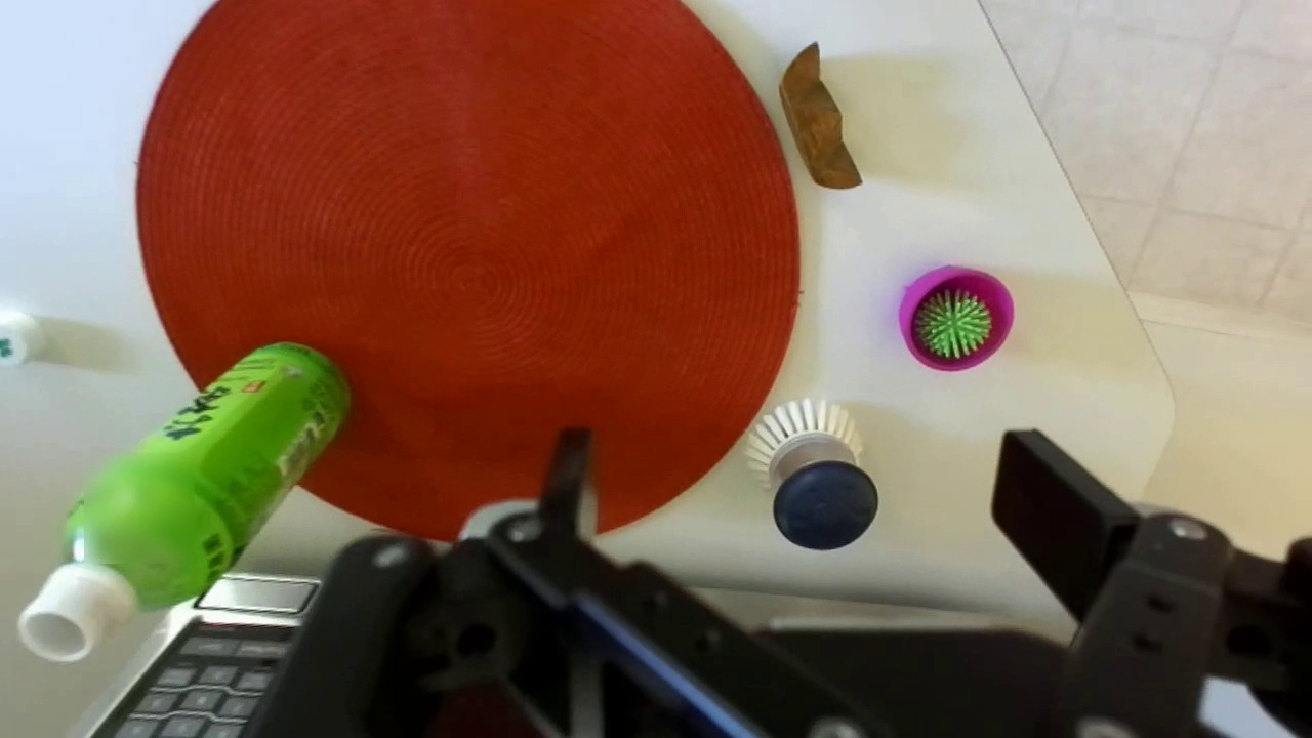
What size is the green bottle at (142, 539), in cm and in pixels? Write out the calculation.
Real span ≈ 19.9 cm
Edges: (26, 644), (334, 367)
Span in pixels = √((334 - 26)² + (644 - 367)²) = 414 px
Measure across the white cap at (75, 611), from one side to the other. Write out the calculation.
Real span ≈ 3.0 cm
Edges: (46, 582), (103, 639)
Span in pixels = √((103 - 46)² + (639 - 582)²) = 81 px
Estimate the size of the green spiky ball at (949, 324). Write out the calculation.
Real span ≈ 4.0 cm
Edges: (926, 349), (977, 297)
Span in pixels = √((977 - 926)² + (349 - 297)²) = 73 px
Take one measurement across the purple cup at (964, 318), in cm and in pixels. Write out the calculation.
Real span ≈ 6.5 cm
Edges: (899, 318), (1013, 318)
Span in pixels = 1013 - 899 = 114 px
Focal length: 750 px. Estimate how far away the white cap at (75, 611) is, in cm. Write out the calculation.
Depth = focal length · real span / span in pixels = 750 · 3.0 / 81 = 27.8 cm
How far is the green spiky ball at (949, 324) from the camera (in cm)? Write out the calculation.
Depth = focal length · real span / span in pixels = 750 · 4.0 / 73 = 41.1 cm
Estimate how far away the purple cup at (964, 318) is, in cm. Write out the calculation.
Depth = focal length · real span / span in pixels = 750 · 6.5 / 114 = 42.8 cm
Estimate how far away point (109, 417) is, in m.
0.47
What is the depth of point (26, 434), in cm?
47.7
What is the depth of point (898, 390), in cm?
47.7
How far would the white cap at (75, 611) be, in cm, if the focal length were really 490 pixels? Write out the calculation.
Depth = focal length · real span / span in pixels = 490 · 3.0 / 81 = 18.1 cm
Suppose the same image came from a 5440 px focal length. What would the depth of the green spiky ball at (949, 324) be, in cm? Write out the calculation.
Depth = focal length · real span / span in pixels = 5440 · 4.0 / 73 = 298.1 cm
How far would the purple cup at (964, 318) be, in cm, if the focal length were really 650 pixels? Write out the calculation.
Depth = focal length · real span / span in pixels = 650 · 6.5 / 114 = 37.1 cm
